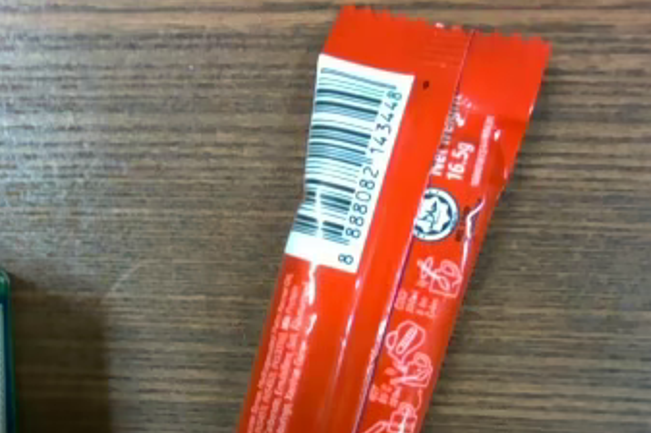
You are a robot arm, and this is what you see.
**How much is the width of the white label at pixel (360, 91)? Tell me briefly.**
Around 1.3cm across.

